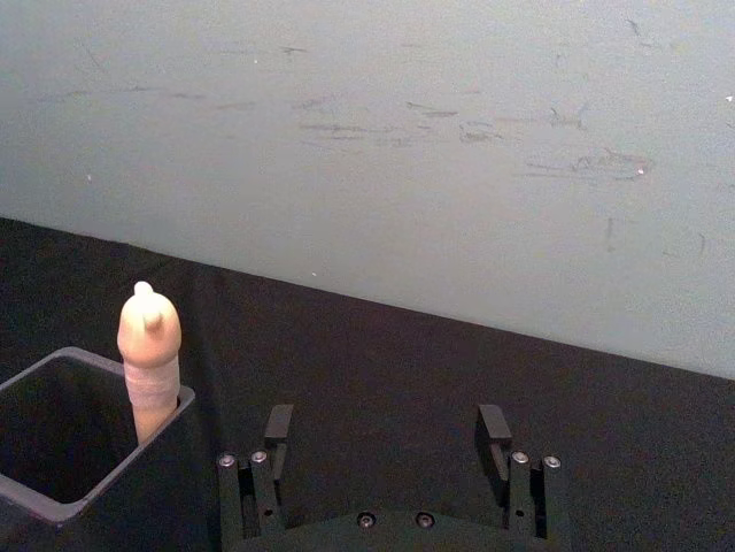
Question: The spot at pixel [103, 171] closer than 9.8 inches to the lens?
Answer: Nope.

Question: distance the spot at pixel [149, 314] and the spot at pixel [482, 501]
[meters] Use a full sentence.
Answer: The spot at pixel [149, 314] and the spot at pixel [482, 501] are 0.23 meters apart.

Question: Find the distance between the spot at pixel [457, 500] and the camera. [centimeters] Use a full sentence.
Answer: Seen from the camera, the spot at pixel [457, 500] lies at a depth of 27 centimeters.

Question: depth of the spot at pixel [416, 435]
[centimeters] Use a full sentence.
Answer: The distance from the camera to the spot at pixel [416, 435] is 30 centimeters.

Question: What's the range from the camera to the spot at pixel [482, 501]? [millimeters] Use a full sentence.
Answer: Measured from the camera, the spot at pixel [482, 501] is 266 millimeters away.

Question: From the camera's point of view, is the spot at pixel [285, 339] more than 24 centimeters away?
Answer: Yep.

